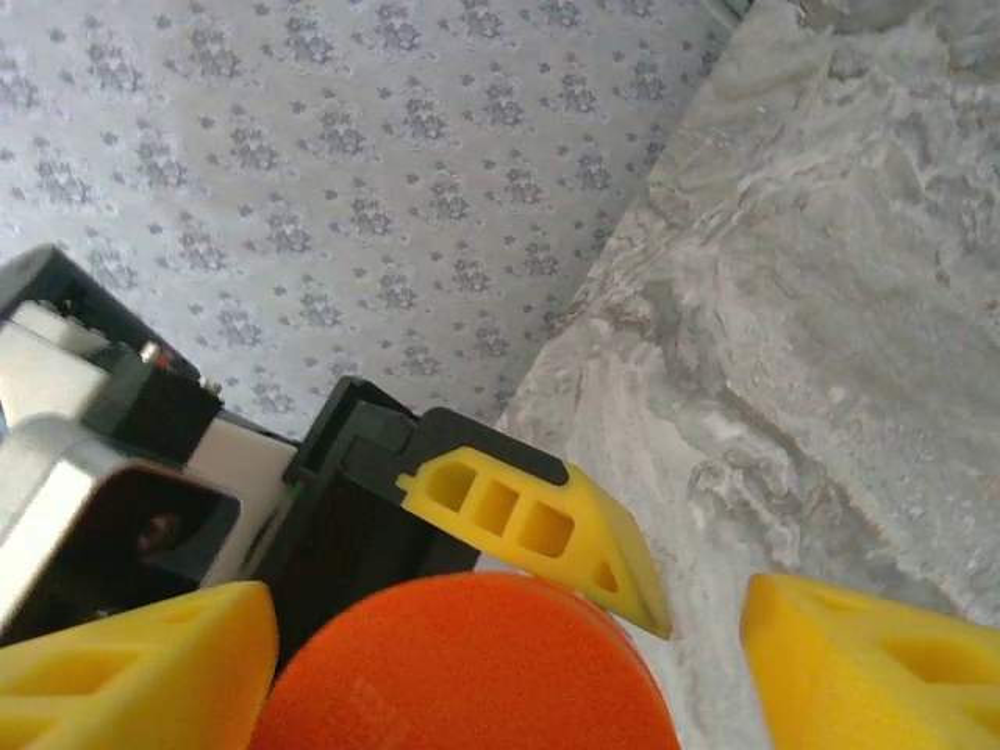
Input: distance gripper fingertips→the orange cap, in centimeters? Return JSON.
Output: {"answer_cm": 2}
